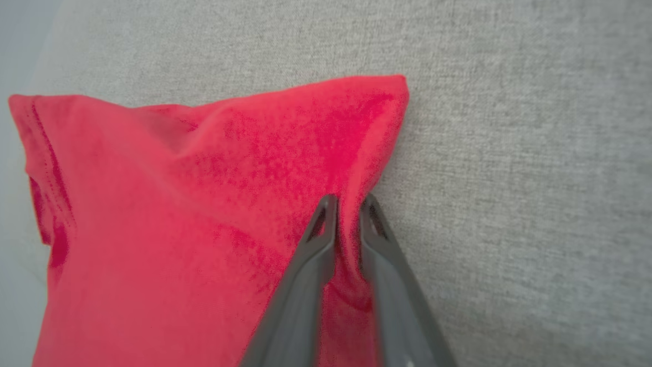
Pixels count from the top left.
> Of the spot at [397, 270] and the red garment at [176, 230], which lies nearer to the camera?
the spot at [397, 270]
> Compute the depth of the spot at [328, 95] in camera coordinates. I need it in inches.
4 in
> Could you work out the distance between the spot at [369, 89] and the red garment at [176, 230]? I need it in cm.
11 cm
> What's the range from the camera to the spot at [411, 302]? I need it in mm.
62 mm
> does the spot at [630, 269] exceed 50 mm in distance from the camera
yes
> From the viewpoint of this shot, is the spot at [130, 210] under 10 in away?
yes
